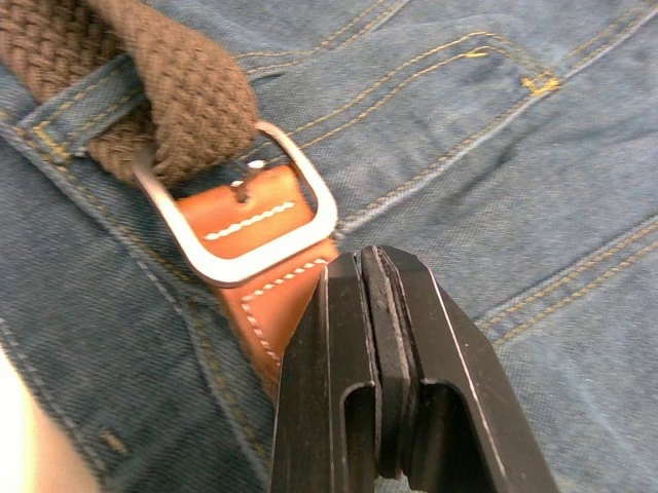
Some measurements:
Measured point to point, the buckle at (248, 227) and the surface at (489, 288) are 7.7cm apart.
The distance from the surface at (594, 219) to the surface at (573, 245) is 1.8cm.
The surface at (594, 219) sits 14.9cm from the camera.
Straight-line distance, the surface at (76, 337) to the surface at (396, 129): 11.9cm.
The camera depth at the buckle at (248, 227) is 10.4cm.
In camera coordinates, the surface at (573, 245) has a depth of 14.1cm.
Relative to the surface at (76, 337), the surface at (396, 129) is further back by 4.7cm.
